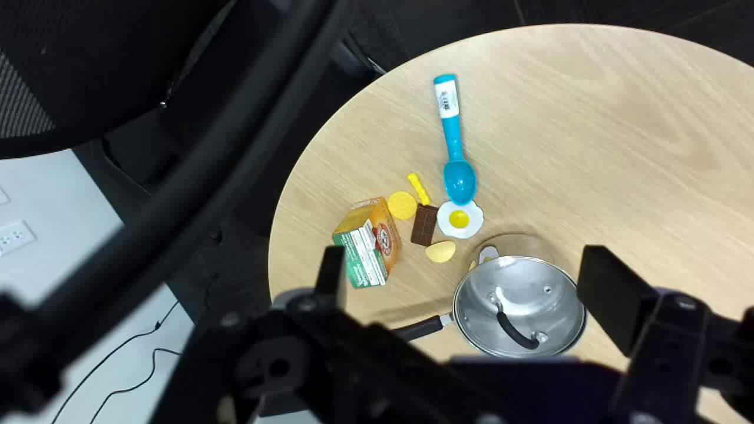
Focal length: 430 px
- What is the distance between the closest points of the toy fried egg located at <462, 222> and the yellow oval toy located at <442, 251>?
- 1.3 centimeters.
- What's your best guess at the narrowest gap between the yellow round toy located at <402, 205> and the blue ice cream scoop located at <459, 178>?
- 5.9 centimeters.
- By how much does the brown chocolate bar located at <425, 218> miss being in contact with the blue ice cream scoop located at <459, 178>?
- 4.1 centimeters.
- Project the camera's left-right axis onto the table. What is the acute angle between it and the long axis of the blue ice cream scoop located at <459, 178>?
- 81°.
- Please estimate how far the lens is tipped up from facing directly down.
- 28°.
